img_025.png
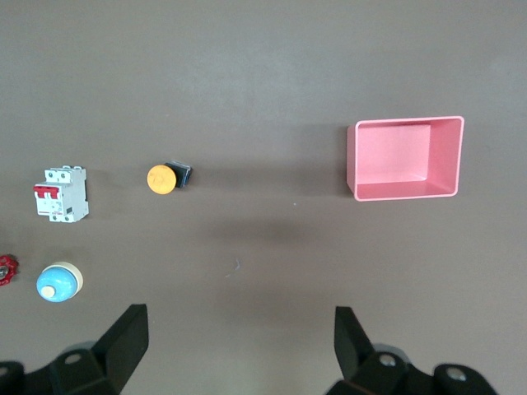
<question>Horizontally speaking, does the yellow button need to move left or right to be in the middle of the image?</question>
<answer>right</answer>
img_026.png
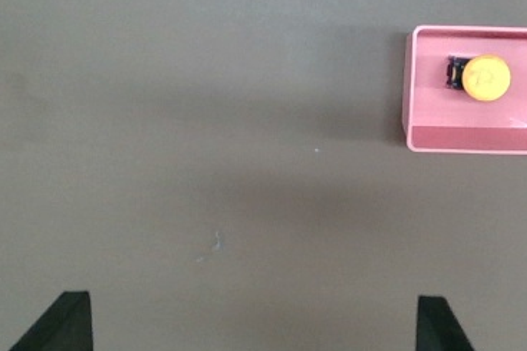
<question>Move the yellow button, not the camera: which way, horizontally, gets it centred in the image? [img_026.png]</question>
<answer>left</answer>
